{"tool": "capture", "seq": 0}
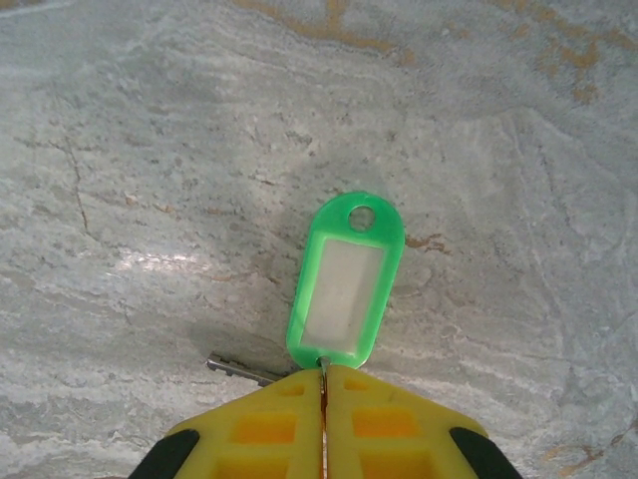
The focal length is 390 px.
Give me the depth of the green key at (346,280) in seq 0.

95 mm

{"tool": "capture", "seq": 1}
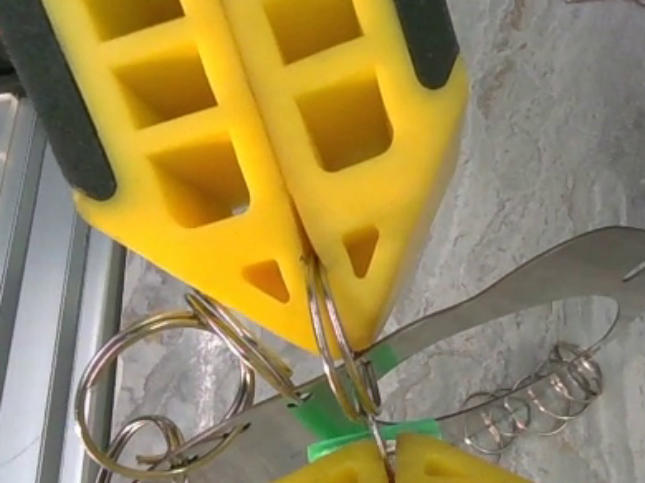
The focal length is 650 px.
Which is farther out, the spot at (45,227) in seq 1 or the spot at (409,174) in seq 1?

the spot at (45,227) in seq 1

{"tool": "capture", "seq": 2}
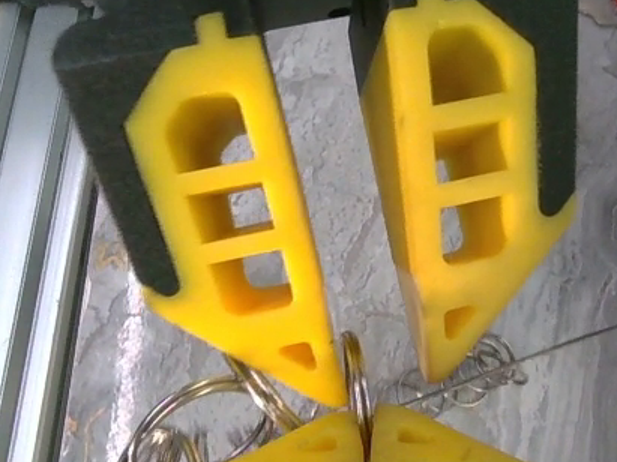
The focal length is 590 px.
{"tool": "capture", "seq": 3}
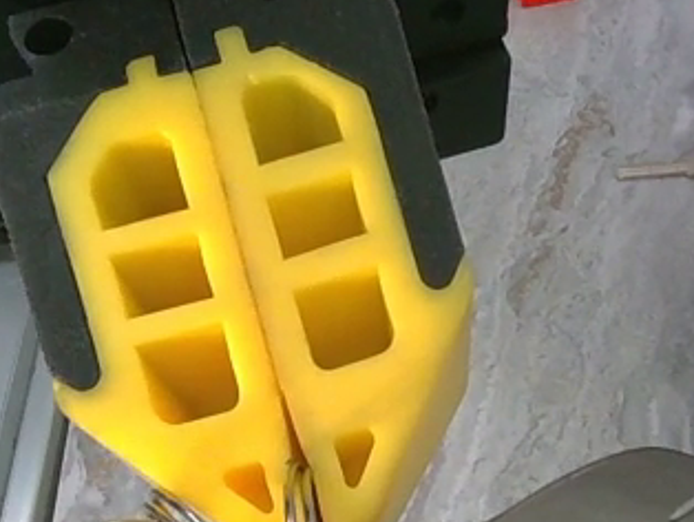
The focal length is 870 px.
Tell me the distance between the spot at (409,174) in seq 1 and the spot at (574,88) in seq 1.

238 mm

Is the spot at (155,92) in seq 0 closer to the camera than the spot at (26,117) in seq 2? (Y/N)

Y

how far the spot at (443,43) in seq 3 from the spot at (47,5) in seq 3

64 mm

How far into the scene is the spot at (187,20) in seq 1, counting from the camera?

78 mm

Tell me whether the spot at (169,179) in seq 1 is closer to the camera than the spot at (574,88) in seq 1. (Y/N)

Y

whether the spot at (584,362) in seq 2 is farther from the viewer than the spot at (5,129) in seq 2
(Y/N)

N

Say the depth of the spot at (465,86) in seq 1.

81 mm

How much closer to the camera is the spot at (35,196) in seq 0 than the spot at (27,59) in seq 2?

221 mm

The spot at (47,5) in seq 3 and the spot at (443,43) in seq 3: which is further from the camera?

the spot at (443,43) in seq 3

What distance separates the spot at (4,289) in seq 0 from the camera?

94 mm

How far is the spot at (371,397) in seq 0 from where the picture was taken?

75 mm

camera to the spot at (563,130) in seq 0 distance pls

83 mm

